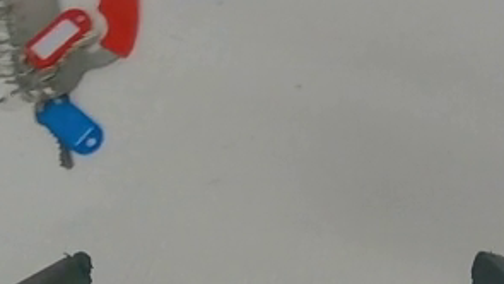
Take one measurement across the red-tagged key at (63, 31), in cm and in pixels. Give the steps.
Actual size ≈ 4.7 cm
Endpoints: (30, 63), (84, 13)
Apparent size = sqrt((84 - 30)^2 + (63 - 13)^2) = 74 px
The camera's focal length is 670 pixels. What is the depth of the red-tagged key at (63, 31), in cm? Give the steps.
Depth = focal length * actual size / apparent size = 670 * 4.7 / 74 = 42.6 cm
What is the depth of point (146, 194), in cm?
39.5
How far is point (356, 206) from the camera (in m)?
0.381
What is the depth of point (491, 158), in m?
0.381
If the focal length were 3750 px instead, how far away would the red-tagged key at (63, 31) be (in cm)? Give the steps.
Depth = focal length * actual size / apparent size = 3750 * 4.7 / 74 = 238.2 cm
